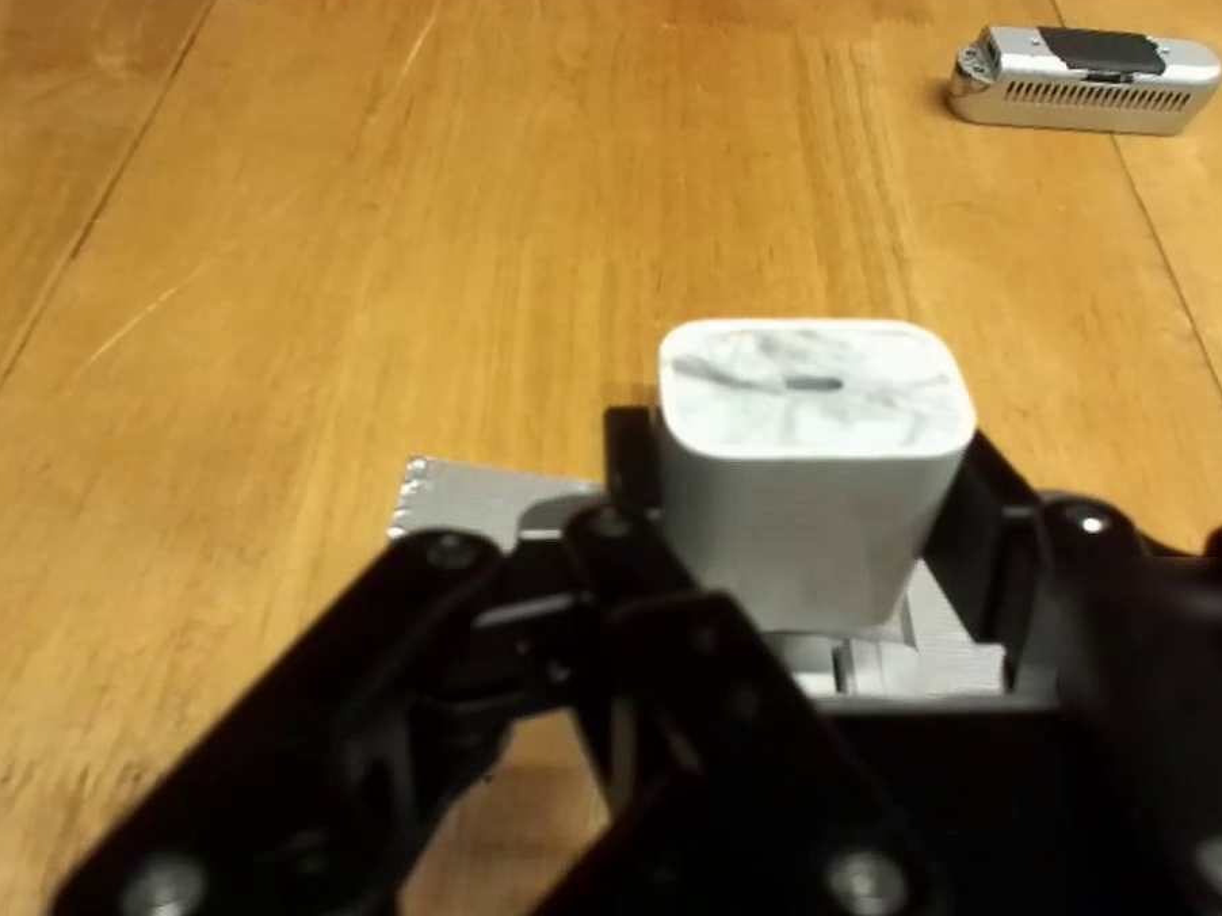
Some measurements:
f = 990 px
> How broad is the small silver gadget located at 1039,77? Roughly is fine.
3 centimeters
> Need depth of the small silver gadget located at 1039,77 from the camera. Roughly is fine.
32 centimeters
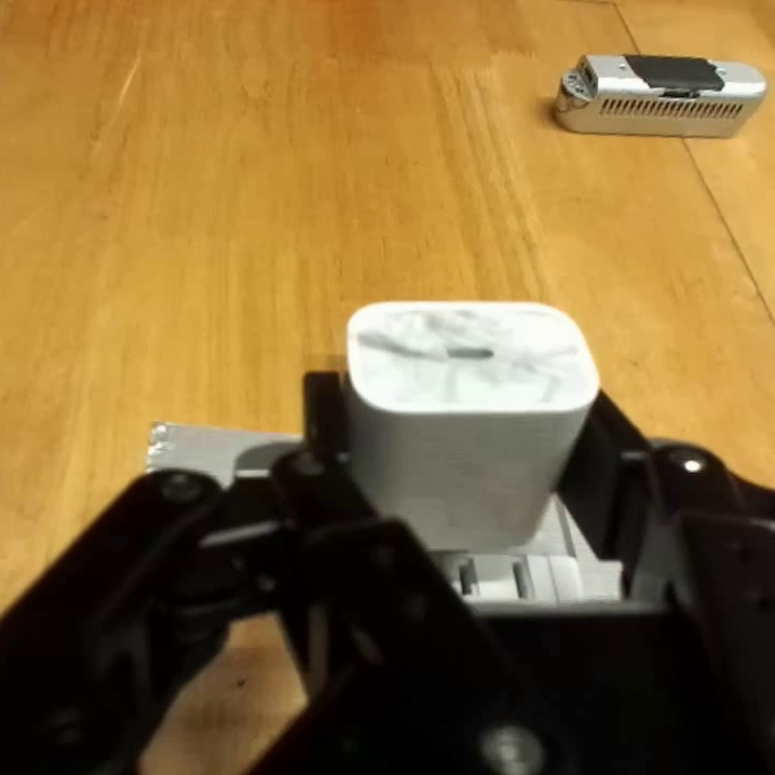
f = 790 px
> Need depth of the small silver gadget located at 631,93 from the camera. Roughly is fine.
32 centimeters
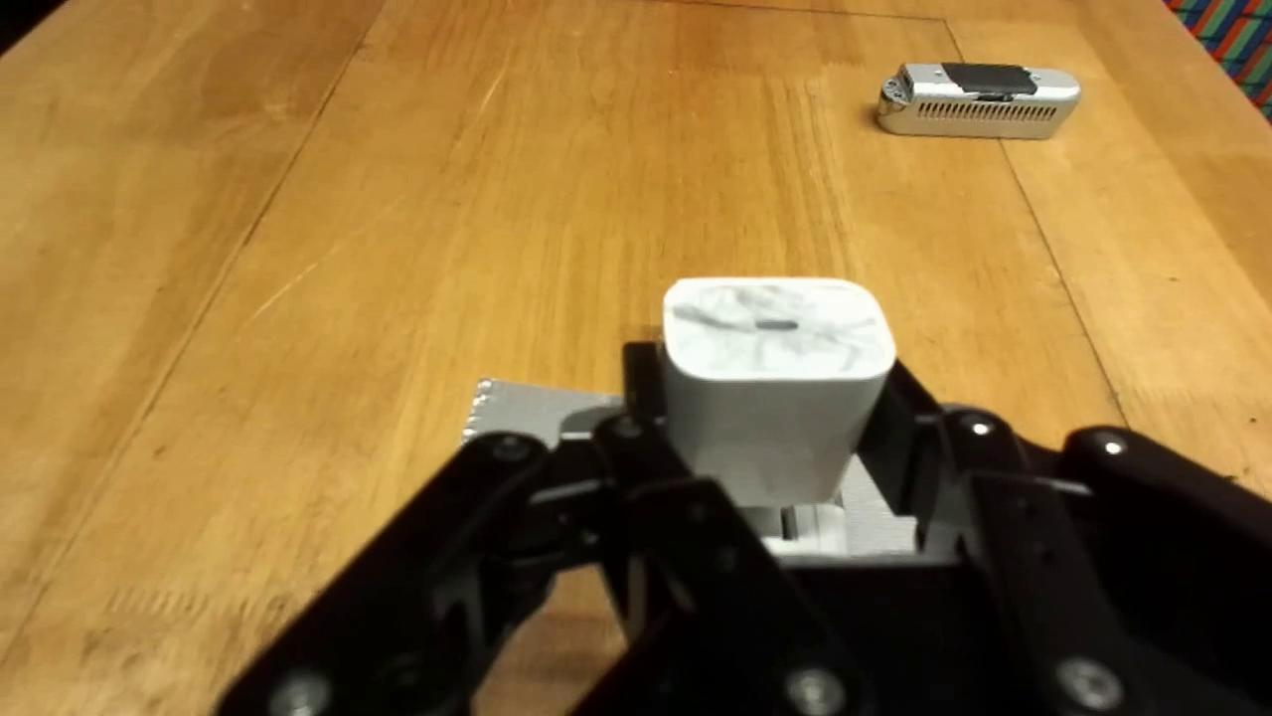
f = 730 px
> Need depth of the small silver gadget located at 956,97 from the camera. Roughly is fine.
32 centimeters
